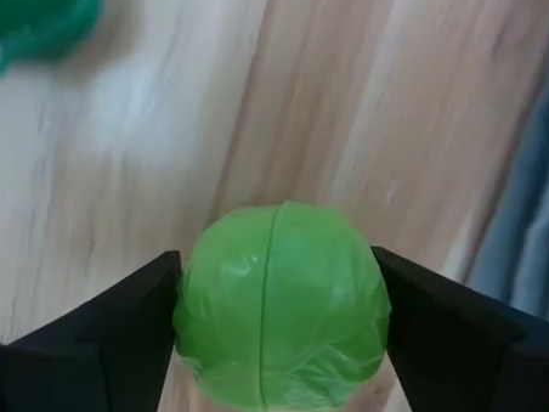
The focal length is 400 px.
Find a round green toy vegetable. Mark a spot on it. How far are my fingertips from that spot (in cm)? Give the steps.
Where the fingertips would meet: at (272, 267), depth ≈ 11.0 cm
Round green toy vegetable: at (284, 308), depth ≈ 7.7 cm
Ahead = object depth - fingertip depth = 7.7 - 11.0 = -3.3 cm
Right of the fingertips ≈ 0.0 cm
Down from the fingertips ≈ 0.2 cm
Distance = sqrt(ahead^2 + right^2 + down^2) = sqrt((-3.3)^2 + 0.0^2 + 0.2^2) = 3.3 cm
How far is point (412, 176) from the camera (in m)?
0.120
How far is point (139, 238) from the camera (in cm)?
12.1
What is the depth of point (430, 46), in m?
0.112
